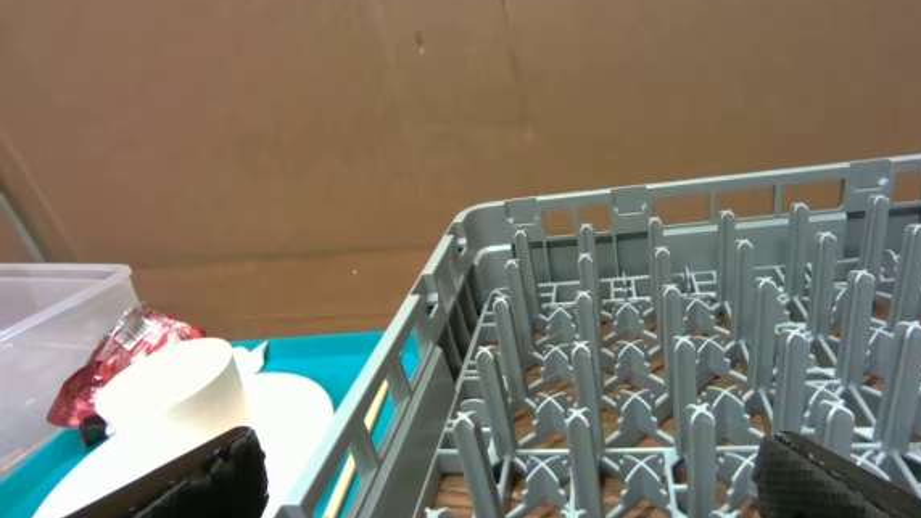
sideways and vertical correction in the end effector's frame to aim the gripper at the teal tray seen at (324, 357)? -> 17.1 cm left and 20.1 cm down
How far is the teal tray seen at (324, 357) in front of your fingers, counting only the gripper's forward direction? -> 32.2 cm
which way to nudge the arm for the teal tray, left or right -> left
